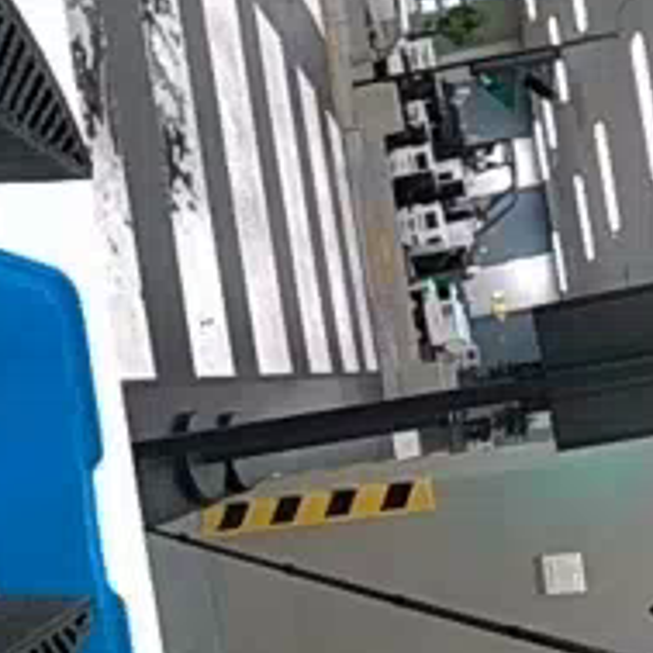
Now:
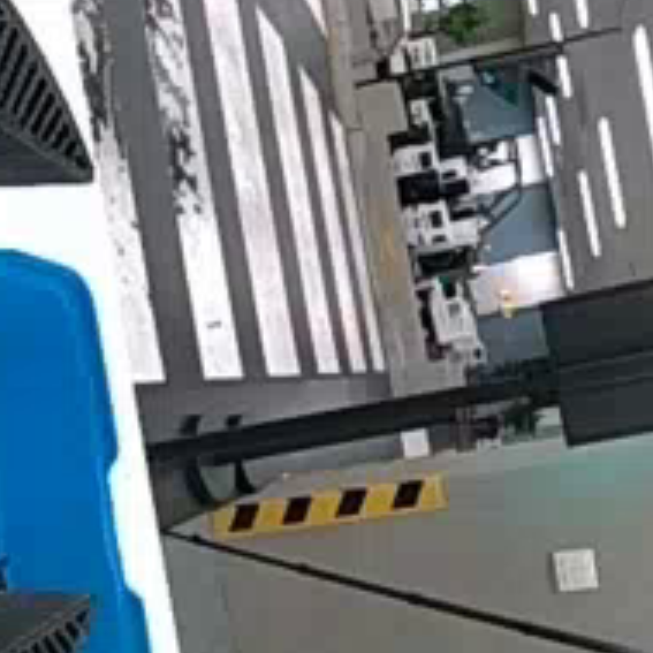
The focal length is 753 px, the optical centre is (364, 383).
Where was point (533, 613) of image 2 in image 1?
[520, 616]
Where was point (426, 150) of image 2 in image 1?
[423, 151]
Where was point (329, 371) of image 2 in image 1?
[322, 371]
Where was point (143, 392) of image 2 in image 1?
[133, 390]
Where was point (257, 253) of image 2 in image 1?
[251, 254]
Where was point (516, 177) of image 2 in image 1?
[511, 180]
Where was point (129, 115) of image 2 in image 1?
[125, 112]
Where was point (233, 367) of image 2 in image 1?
[225, 366]
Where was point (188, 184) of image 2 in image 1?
[183, 182]
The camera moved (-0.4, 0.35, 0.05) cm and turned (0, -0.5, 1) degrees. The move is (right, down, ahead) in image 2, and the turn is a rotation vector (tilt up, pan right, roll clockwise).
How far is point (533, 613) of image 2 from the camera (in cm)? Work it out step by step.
Match in image 1: (520, 616)
Lens distortion: small
Without the rotation = (520, 616) rotated by (0, 0.5, -1) degrees = (531, 614)
Disparity in x = 531 - 533 = -2 px, too small to triangulate
Estimated depth ≈ 238.5 cm
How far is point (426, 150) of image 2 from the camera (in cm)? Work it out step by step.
Match in image 1: (423, 151)
Lens distortion: small
Without the rotation = (423, 151) rotated by (0, 0.5, -1) degrees = (426, 150)
Disparity in x = 426 - 426 = 0 px, too small to triangulate
Estimated depth ≈ 824.0 cm
